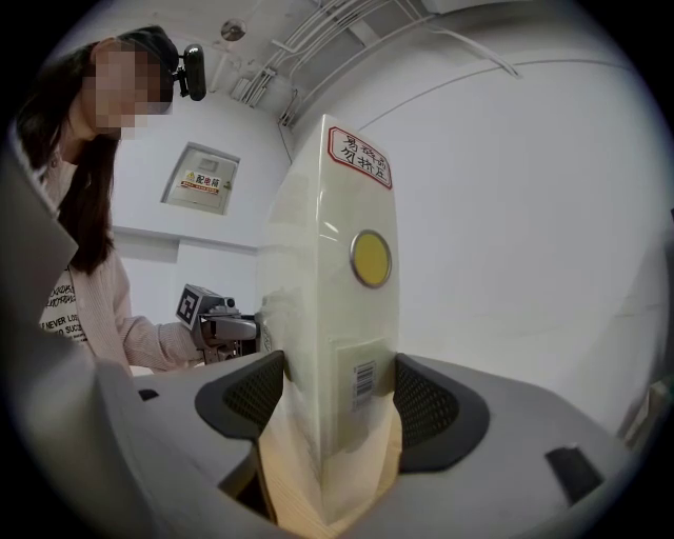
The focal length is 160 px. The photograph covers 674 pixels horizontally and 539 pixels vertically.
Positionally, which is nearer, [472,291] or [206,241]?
[472,291]

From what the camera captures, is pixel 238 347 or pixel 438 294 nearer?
pixel 238 347

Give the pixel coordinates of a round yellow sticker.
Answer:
(372, 259)

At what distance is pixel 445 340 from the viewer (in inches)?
17.48

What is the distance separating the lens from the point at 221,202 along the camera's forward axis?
884mm

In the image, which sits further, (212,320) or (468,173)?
(468,173)

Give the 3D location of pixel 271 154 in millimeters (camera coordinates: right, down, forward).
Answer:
(-587, -1024, 1138)

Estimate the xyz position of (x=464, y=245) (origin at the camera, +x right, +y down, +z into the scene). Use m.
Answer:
(0.406, -0.083, 0.429)

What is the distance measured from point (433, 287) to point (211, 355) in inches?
24.07

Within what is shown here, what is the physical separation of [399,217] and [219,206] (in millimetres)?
1098

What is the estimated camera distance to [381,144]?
65.7 centimetres

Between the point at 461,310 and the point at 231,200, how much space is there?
138.8 cm

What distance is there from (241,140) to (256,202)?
596 mm

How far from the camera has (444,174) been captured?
0.470 meters

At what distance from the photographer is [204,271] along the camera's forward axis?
79.3 centimetres

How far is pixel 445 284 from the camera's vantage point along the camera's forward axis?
1.527 ft

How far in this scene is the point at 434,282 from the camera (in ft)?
1.613

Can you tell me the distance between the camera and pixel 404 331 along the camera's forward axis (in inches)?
21.40
